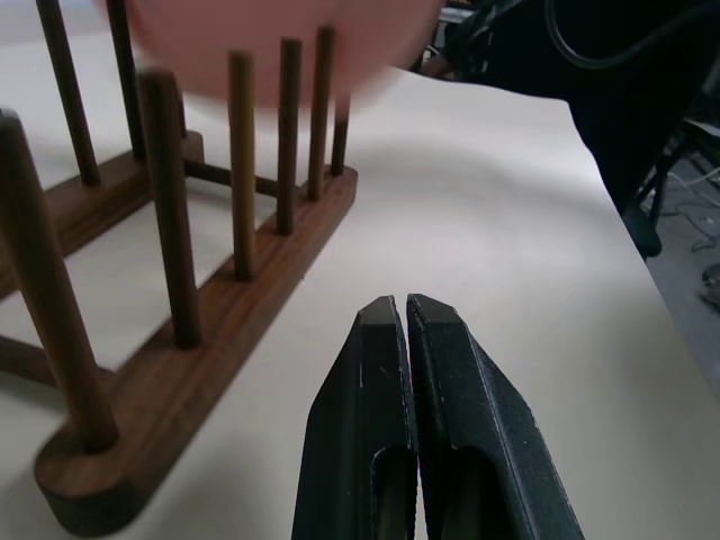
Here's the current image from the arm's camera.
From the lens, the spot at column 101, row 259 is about 19.4 cm away.
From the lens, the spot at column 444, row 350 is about 7.4 cm away.
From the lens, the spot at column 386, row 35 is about 20.4 cm away.
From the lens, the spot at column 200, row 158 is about 27.6 cm away.
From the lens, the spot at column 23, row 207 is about 6.9 cm away.
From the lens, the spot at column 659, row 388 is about 17.7 cm away.
